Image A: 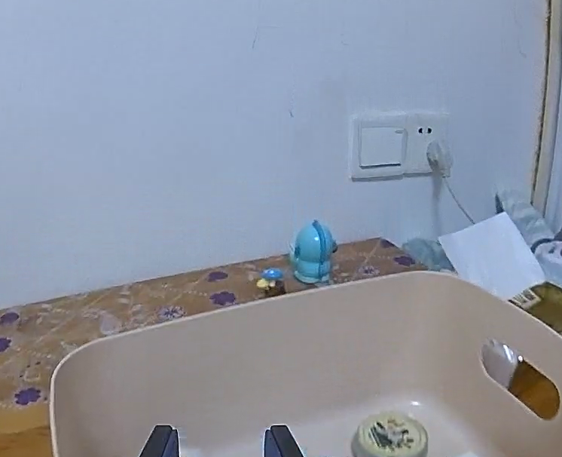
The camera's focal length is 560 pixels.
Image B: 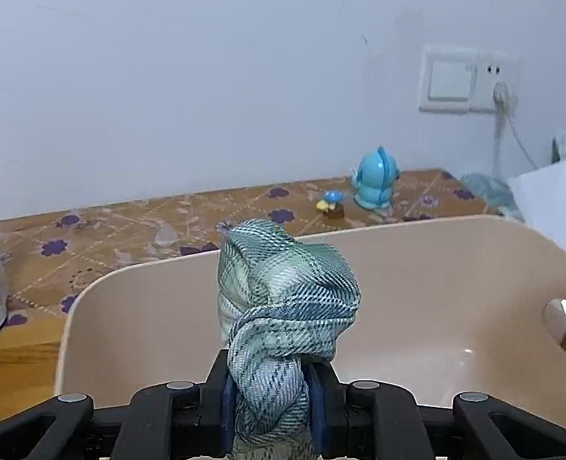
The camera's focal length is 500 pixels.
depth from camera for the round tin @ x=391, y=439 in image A Depth: 14.9 inches.
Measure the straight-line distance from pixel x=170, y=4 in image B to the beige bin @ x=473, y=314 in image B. About 16.7 inches apart.
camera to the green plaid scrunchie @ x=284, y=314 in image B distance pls About 4.8 inches from the camera.
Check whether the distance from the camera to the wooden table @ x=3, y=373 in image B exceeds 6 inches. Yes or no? yes
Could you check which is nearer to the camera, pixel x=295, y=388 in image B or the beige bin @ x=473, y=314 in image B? Should be pixel x=295, y=388 in image B.
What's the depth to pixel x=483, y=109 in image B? The camera is 26.4 inches from pixel x=483, y=109 in image B.
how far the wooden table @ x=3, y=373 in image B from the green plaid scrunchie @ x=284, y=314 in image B About 12.5 inches.
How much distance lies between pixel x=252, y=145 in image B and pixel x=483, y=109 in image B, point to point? My estimate is 13.7 inches.
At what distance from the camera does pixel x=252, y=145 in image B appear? Close to 23.4 inches.
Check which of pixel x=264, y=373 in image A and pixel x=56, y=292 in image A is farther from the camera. Pixel x=56, y=292 in image A, it's more distant.
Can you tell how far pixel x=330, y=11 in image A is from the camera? 26.2 inches from the camera.
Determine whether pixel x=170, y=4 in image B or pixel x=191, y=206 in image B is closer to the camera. Pixel x=170, y=4 in image B, by the look of it.
